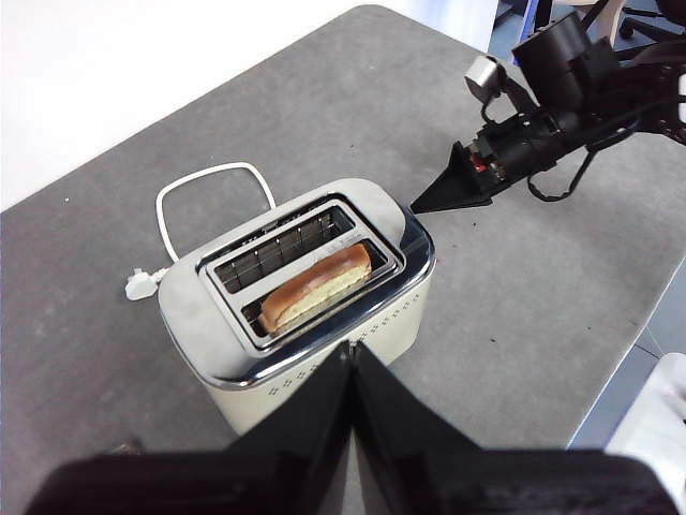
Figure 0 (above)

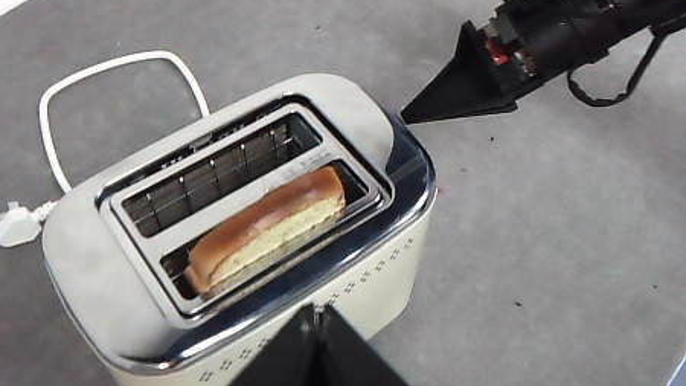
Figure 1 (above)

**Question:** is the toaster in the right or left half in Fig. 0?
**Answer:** left

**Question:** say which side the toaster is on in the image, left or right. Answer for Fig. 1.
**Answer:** left

